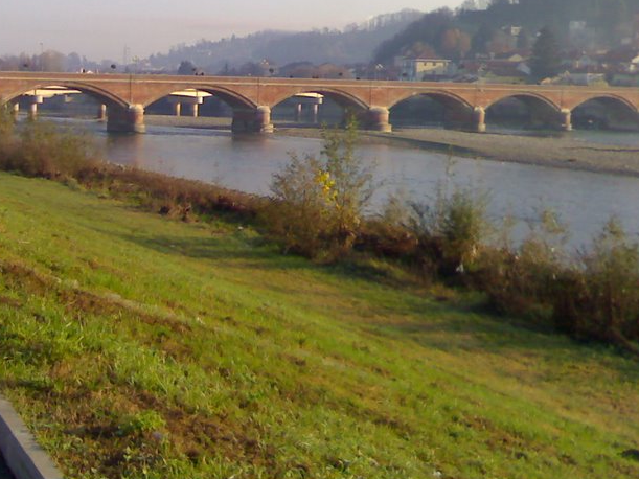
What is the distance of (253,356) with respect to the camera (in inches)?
298

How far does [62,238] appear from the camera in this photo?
13656 mm

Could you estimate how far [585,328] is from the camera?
1391 centimetres

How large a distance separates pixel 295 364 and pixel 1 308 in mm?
2514

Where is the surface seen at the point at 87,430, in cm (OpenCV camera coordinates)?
(-102, 84, 438)

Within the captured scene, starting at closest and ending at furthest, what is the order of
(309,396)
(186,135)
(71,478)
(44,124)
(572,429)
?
(71,478) → (309,396) → (572,429) → (44,124) → (186,135)

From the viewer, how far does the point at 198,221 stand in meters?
21.7

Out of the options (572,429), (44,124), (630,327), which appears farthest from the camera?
(44,124)

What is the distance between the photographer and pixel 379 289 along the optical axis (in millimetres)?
15956

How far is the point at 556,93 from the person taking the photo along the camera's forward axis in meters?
68.2

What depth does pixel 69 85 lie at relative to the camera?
54020 mm

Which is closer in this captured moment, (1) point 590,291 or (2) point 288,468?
(2) point 288,468

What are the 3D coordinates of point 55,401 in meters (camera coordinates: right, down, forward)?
(-1.26, 0.77, 4.72)

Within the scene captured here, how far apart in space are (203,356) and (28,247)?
4.46m

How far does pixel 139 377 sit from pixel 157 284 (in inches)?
210

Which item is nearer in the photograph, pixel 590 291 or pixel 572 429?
pixel 572 429

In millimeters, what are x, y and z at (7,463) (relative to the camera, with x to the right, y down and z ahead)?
(-1315, 947, 4180)

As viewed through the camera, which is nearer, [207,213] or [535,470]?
[535,470]

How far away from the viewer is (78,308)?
23.1ft

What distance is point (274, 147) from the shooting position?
1914 inches

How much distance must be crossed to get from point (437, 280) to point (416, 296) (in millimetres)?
1172

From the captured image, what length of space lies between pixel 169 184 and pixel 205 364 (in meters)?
19.5

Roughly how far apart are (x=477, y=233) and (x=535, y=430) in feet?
27.6
